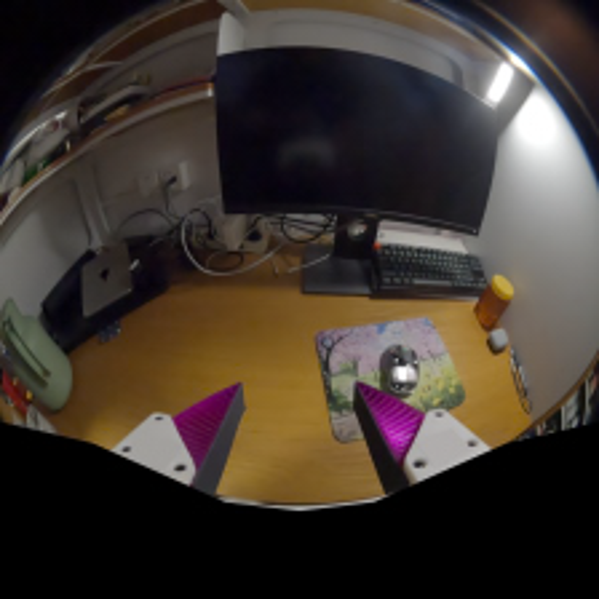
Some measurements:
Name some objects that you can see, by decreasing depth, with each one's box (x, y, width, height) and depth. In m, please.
- black keyboard: [372, 243, 115, 54]; 0.501 m
- floral mouse pad: [316, 318, 149, 126]; 0.412 m
- orange pill bottle: [473, 275, 40, 57]; 0.392 m
- silver computer mouse: [380, 345, 40, 51]; 0.352 m

